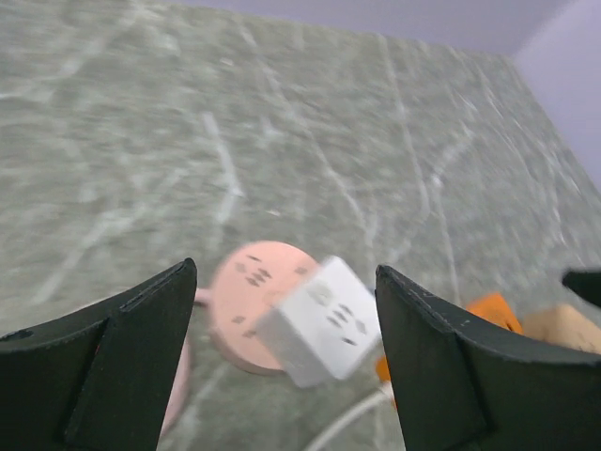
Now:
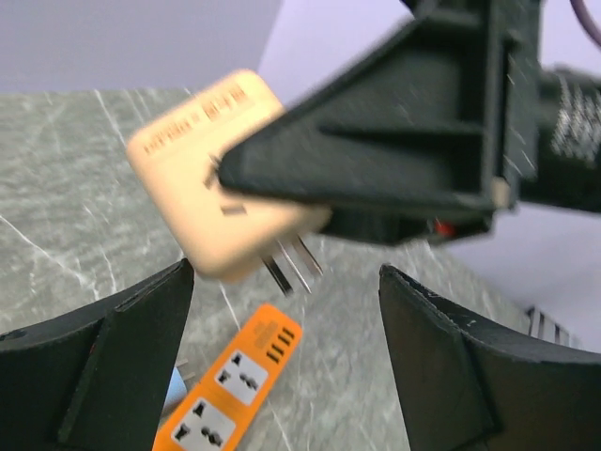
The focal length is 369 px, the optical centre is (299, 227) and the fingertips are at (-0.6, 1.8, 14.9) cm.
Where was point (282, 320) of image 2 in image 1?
[507, 313]
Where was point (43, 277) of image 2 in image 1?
[331, 193]
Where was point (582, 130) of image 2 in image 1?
out of view
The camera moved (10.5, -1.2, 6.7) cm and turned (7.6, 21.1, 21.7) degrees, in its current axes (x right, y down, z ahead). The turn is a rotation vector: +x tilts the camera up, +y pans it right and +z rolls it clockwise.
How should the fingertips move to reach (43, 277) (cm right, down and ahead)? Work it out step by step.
Same point in image 1: (331, 193)
Lens distortion: small
With the camera's turn undone = (331, 193) rotated by (-7.6, -21.1, -21.7) degrees = (189, 258)
Disparity in x = 189 - 43 = 146 px
Pixels from centre = 189 - 299 = -110 px
Depth = (focal length * move right - pixels from centre * move ahead) / disparity = (369 * 10.5 - (-110) * 6.7) / 146 = (3874.5 - (-737)) / 146 = 4611.5 / 146 = 31.6 cm
Right of the camera: about -22.2 cm
Down from the camera: about 4.3 cm
From the fingertips = (right, down, depth) - fingertips = (-22.2, 4.3, 31.6) - (-0.6, 1.8, 14.9) = (-21.6, 2.5, 16.7) cm
Is that point where the fingertips would close? no
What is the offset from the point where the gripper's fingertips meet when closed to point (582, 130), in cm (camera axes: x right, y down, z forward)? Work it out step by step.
Same point in image 1: out of view, so can't triangulate
Estimated depth: about 12.9 cm
Right of the camera: about 10.1 cm
Down from the camera: about -3.5 cm
From the fingertips = (right, down, depth) - fingertips = (10.1, -3.5, 12.9) - (-0.6, 1.8, 14.9) = (10.7, -5.3, -2.0) cm
Is that point where the fingertips would close? no
